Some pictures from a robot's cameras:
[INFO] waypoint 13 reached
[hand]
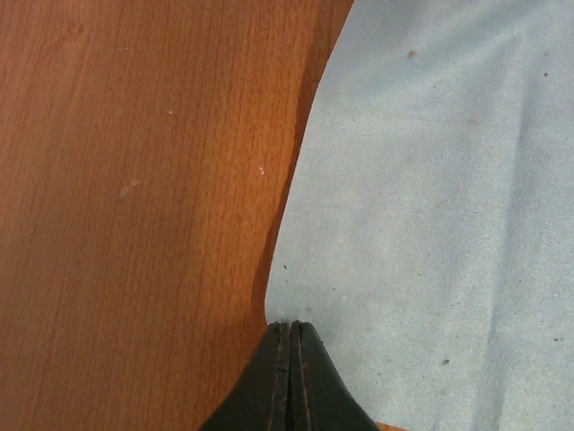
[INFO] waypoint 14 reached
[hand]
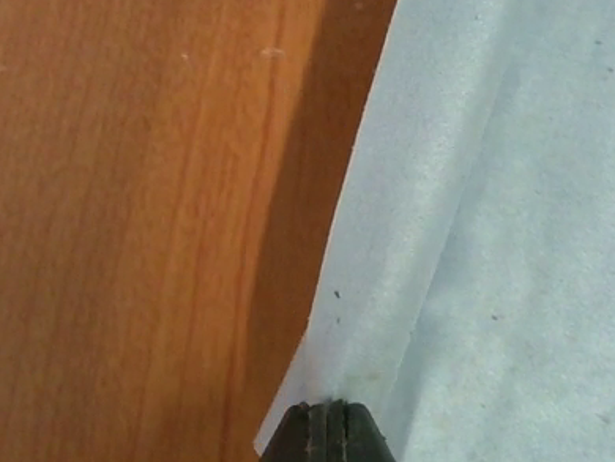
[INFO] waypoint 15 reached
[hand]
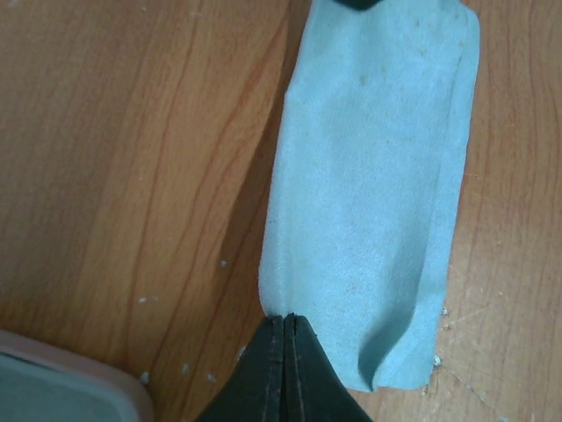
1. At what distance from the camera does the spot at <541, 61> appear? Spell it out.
five inches
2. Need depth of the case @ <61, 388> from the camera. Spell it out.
four inches
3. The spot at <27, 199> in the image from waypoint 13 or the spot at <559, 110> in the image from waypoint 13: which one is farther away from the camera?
the spot at <27, 199> in the image from waypoint 13
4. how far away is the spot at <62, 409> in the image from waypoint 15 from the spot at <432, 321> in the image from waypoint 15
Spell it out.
five inches
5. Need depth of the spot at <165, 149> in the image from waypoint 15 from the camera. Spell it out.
five inches
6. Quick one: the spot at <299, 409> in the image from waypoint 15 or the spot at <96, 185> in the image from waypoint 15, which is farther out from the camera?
the spot at <96, 185> in the image from waypoint 15
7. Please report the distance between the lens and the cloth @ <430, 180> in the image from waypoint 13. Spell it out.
four inches
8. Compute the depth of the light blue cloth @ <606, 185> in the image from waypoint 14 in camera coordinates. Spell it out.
five inches
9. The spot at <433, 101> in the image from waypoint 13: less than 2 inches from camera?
no
